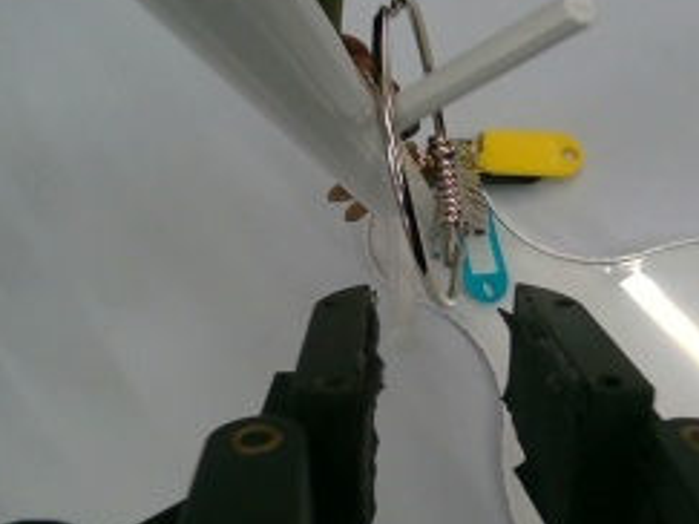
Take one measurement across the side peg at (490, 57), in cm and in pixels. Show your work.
Real size ~ 4.4 cm
Edges: (398, 110), (591, 2)
Apparent size = sqrt((591 - 398)**2 + (110 - 2)**2) = 221 px
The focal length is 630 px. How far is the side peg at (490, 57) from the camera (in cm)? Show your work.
Distance = focal length * real size / apparent size = 630 * 4.4 / 221 = 12.5 cm
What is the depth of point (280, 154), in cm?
29.8
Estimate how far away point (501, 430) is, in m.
0.26
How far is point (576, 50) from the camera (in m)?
0.27
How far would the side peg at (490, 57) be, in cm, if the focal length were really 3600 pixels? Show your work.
Distance = focal length * real size / apparent size = 3600 * 4.4 / 221 = 71.7 cm
